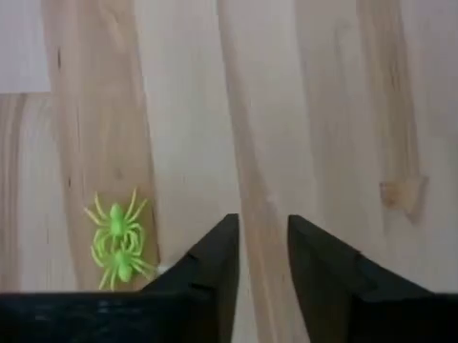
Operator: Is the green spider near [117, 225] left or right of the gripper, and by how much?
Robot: 6.8 centimetres left
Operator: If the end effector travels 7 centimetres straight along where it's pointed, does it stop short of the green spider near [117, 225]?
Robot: No
